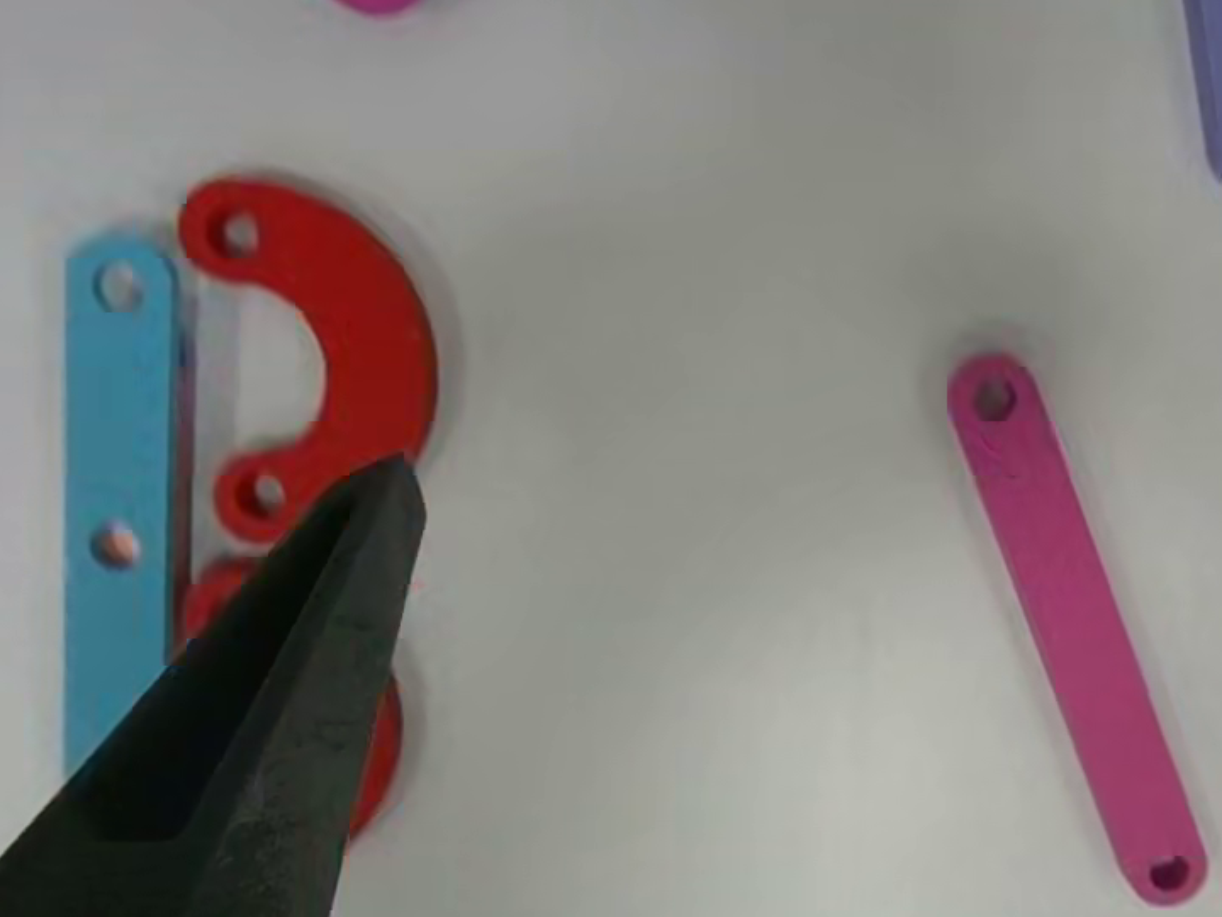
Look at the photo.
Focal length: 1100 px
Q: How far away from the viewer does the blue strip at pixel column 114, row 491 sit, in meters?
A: around 0.212 meters
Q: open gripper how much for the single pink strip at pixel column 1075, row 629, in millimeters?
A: around 19 millimeters
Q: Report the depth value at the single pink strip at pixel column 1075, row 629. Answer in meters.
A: around 0.229 meters
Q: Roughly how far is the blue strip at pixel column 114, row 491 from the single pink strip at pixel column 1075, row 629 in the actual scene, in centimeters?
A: around 19.4 centimeters
